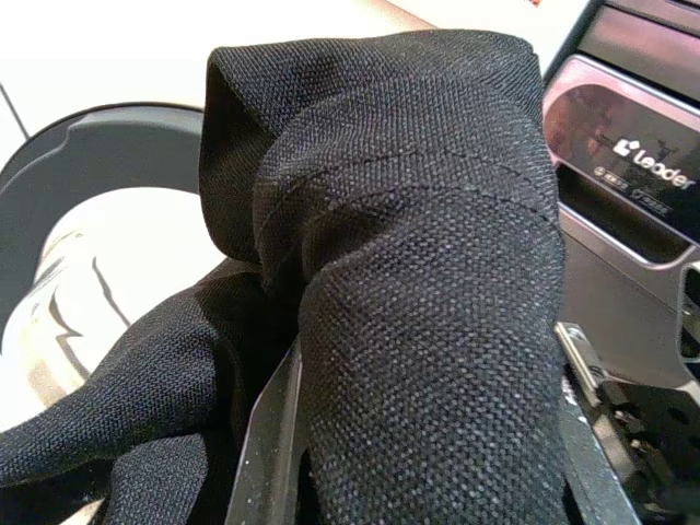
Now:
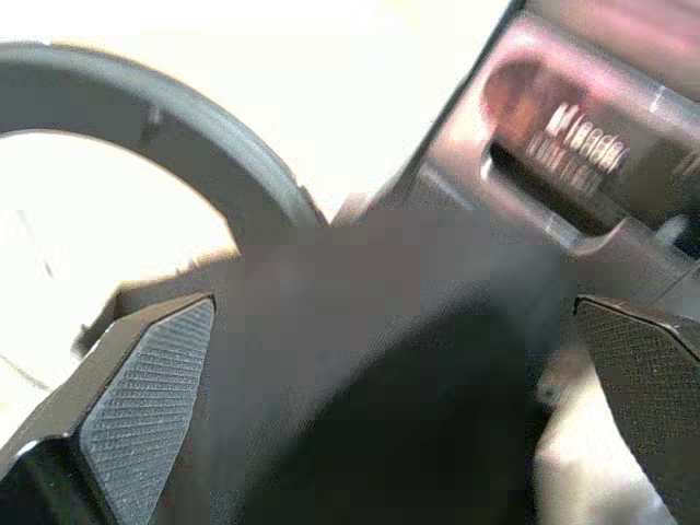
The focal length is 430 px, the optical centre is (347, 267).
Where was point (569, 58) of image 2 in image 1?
[634, 81]
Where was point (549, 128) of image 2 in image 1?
[616, 150]
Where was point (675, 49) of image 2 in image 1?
out of view
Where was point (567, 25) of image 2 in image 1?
[629, 49]
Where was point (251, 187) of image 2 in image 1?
hidden
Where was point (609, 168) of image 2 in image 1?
[683, 188]
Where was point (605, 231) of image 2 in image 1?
[682, 249]
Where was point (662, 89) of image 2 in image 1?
out of view
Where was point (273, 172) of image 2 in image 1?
hidden
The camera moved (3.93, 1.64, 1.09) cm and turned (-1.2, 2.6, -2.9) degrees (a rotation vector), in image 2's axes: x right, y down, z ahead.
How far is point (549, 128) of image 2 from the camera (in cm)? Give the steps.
Match in image 1: (616, 150)
Lens distortion: small
Corrected for the turn = (616, 150) rotated by (1.2, -2.6, 2.9) degrees = (597, 157)
Shift in x = 597 - 549 = 48 px
Pixels from centre = 597 - 347 = 250 px
Depth = (focal length * move right - pixels from centre * move ahead) / shift = (430 * 3.93 - 250 * 1.09) / 48 = (1689.9 - 272.5) / 48 = 1417.4 / 48 = 29.5 cm
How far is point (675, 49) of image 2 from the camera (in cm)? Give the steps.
Match in image 1: out of view, so can't triangulate
Depth by eye: about 24.2 cm
